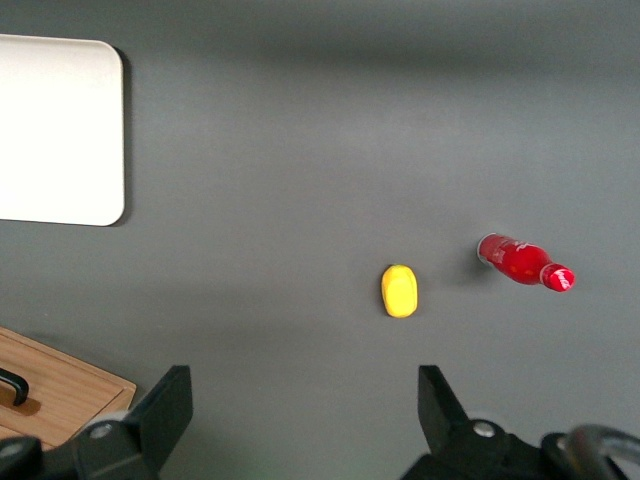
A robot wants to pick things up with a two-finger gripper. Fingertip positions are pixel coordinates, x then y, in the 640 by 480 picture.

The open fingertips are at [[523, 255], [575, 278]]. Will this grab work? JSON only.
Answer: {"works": true}

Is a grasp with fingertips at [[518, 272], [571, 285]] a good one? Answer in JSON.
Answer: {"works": true}

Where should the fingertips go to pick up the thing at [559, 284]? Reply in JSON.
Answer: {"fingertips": [[540, 290], [559, 260]]}

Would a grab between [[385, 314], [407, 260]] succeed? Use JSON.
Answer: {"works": true}

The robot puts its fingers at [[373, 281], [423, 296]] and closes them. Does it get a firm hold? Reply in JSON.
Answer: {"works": true}

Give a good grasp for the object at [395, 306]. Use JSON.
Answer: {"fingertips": [[374, 288], [420, 287]]}

